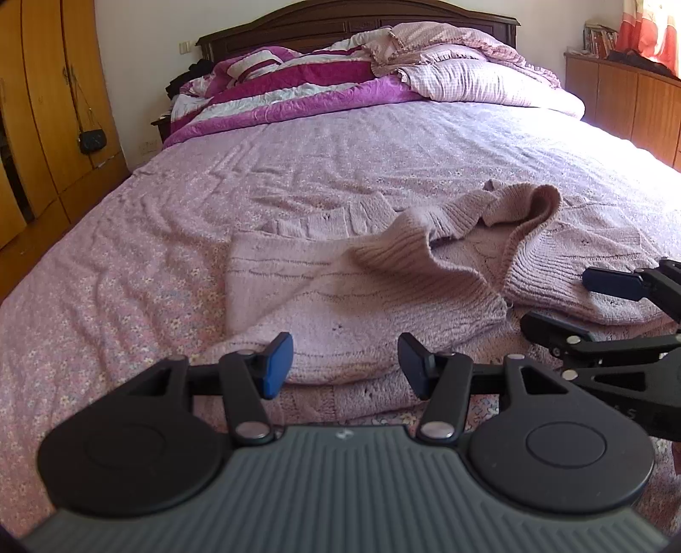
the spot at (574, 64) further than 3000 mm from cam
Reply YES or NO. Answer: NO.
distance from camera to the pink knitted sweater at (362, 294)? No need to be exact. Answer: Estimated at 225 mm.
Given the spot at (315, 133) and the spot at (273, 80), return the one closer to the camera. Answer: The spot at (315, 133) sits closer.
Estimate how far from the lens the spot at (154, 193) is. No need to be exact. Answer: Roughly 595 mm from the viewpoint.
Please report the distance between the lens and the spot at (169, 89). No need to be exact. Answer: That's 1634 mm.
What is the depth value of the spot at (210, 145)? No need to be exact. Answer: I'd say 936 mm.
how far away is the spot at (390, 203) from the camera in this shot
No need to be exact. Answer: About 376 mm.
how far the pink knitted sweater at (362, 294) from the spot at (574, 64)
No need to be exact. Answer: Best guess: 2617 mm.
